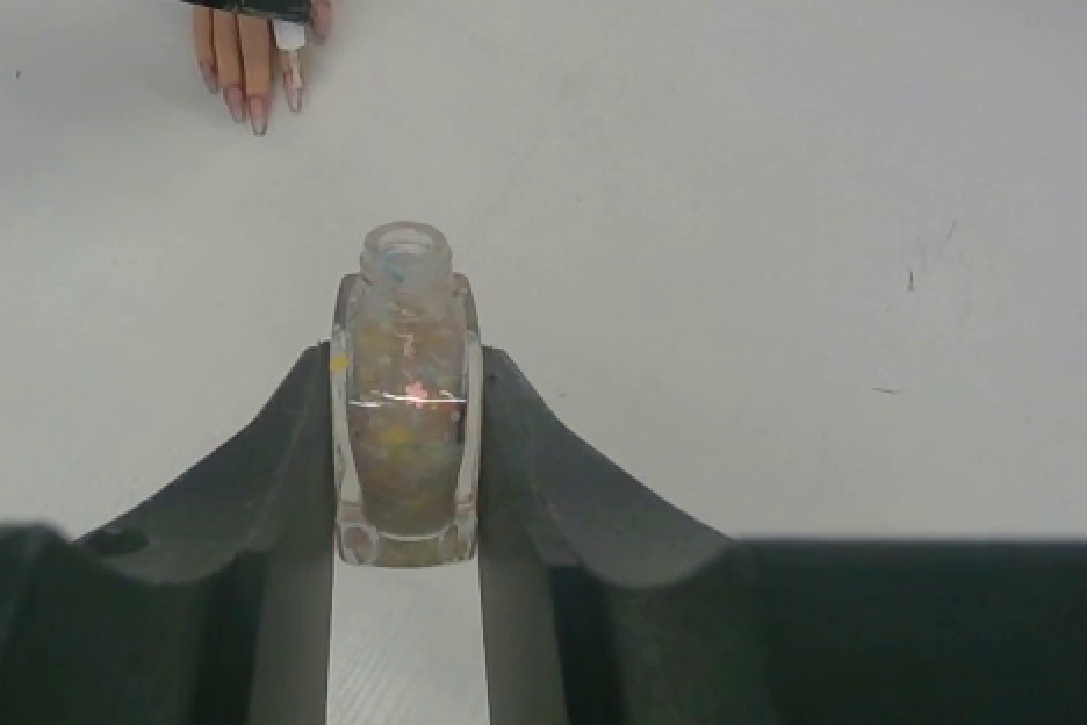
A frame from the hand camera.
breadth of the bottle: 1.9 centimetres
the bottle length estimate: 4.8 centimetres
viewer distance to the bottle: 12.0 centimetres
